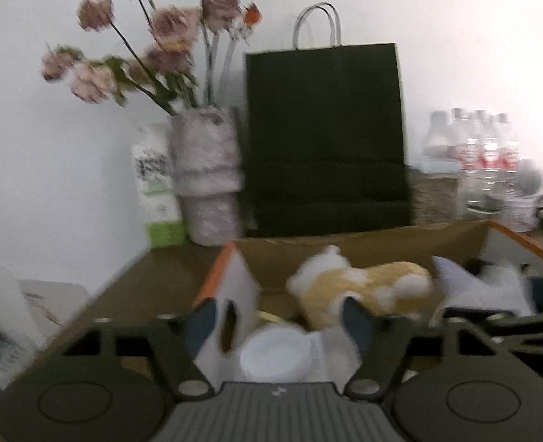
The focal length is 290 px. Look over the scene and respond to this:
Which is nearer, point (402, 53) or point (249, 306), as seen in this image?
point (249, 306)

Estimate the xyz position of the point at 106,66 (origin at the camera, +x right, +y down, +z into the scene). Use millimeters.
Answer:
(-265, -248, 364)

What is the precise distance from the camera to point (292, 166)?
1.520 feet

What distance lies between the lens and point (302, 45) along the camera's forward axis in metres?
0.502

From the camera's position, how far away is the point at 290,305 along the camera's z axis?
311mm

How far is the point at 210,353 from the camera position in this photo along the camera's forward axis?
0.589ft

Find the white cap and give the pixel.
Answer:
(276, 354)

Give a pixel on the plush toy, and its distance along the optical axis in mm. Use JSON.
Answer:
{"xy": [364, 281], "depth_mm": 209}

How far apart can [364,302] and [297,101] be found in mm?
346

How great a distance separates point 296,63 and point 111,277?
698 mm

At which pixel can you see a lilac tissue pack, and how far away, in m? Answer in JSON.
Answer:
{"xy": [452, 273], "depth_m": 0.197}

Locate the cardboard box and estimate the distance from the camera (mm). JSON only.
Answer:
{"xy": [224, 269], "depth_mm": 267}

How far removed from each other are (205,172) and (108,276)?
1.584 ft

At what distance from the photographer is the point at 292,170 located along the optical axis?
0.465 meters

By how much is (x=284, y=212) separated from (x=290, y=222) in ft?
0.064

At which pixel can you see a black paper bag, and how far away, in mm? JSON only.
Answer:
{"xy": [325, 140], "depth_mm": 445}

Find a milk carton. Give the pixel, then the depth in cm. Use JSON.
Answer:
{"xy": [157, 187], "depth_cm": 51.8}

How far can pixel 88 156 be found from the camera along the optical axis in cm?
61.8

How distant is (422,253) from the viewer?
31.6 cm

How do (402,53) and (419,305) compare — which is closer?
(419,305)

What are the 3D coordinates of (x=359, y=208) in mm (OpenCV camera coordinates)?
(143, -22, 464)

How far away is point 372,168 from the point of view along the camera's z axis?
443 millimetres

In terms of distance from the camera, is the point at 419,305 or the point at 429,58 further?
the point at 429,58
